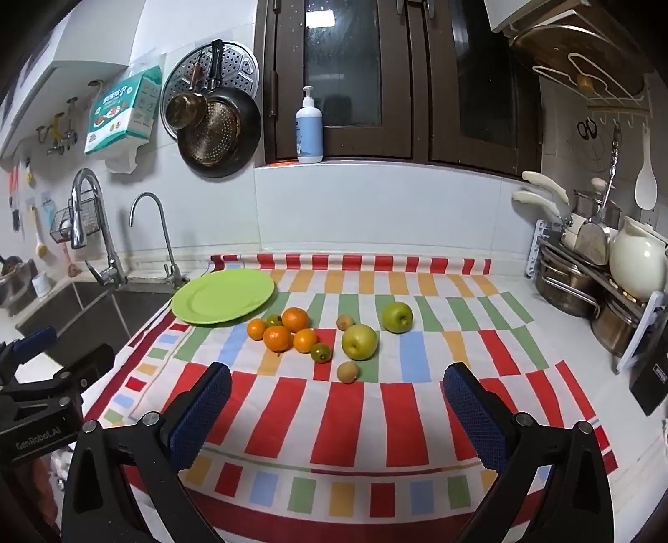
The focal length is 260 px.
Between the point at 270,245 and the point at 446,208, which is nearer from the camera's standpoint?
the point at 446,208

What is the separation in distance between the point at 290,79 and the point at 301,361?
0.629 meters

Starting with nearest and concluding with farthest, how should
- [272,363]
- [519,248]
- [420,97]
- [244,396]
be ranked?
[244,396] < [272,363] < [420,97] < [519,248]

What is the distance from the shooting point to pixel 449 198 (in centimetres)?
52.8

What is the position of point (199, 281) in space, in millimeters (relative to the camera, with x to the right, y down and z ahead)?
(-316, -14, 528)

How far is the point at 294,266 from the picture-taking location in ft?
2.011

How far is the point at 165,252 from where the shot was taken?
0.634m

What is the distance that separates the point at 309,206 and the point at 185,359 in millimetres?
411

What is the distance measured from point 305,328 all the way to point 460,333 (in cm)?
25.5

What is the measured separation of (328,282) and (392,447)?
1.247 ft

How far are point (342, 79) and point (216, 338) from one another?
63.6 centimetres

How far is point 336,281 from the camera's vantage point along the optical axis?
1.830ft

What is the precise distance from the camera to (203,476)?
0.182 m

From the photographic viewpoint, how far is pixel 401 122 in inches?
20.18

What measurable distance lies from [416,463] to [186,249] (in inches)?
28.43

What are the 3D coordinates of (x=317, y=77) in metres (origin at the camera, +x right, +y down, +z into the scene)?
(-0.050, -0.517, 0.478)

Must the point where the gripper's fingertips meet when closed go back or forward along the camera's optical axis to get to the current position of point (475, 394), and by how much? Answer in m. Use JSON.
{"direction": "back", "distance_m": 0.049}

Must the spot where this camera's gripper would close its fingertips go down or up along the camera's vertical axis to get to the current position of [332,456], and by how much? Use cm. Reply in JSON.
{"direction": "down", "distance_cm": 13.3}

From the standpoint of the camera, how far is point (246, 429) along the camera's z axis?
24.4cm

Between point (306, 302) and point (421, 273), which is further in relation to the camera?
point (421, 273)

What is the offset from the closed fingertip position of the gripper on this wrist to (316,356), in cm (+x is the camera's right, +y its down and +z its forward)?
(-3.0, 5.6, 20.7)

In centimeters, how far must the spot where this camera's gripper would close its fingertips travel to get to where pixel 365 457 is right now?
16.3

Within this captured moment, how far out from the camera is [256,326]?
378 millimetres

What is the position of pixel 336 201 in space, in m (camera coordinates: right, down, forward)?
(-0.002, -0.192, 0.556)

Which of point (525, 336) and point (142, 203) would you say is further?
point (142, 203)

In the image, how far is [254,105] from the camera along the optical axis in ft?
1.443

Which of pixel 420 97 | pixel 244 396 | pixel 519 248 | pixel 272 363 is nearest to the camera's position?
pixel 244 396
